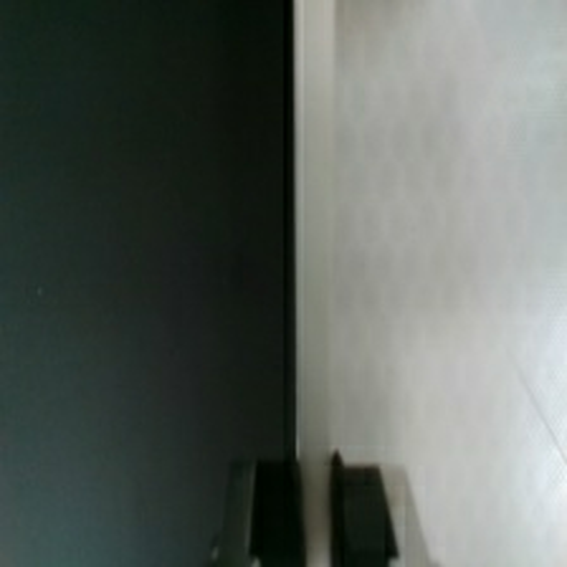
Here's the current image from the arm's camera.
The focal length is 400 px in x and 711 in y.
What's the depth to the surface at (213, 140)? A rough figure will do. Approximately 10 cm.
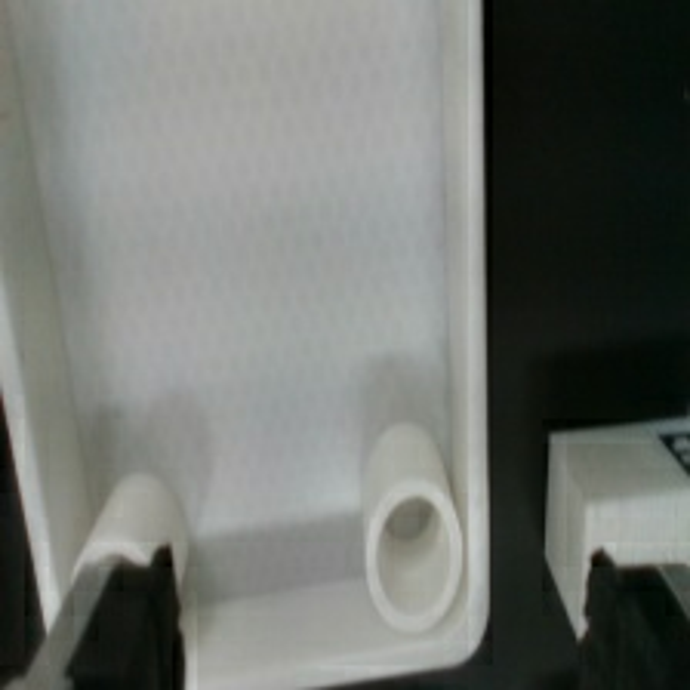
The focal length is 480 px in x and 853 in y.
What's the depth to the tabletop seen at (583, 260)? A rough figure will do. Approximately 18 cm.
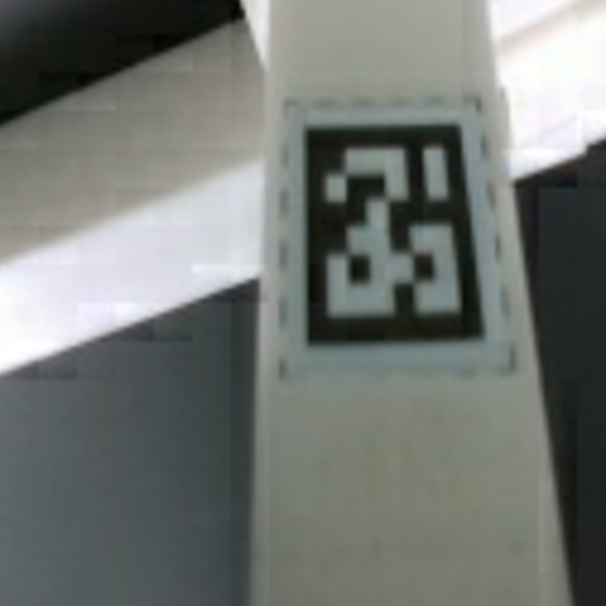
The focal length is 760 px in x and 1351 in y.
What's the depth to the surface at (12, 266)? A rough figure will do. Approximately 18 cm.
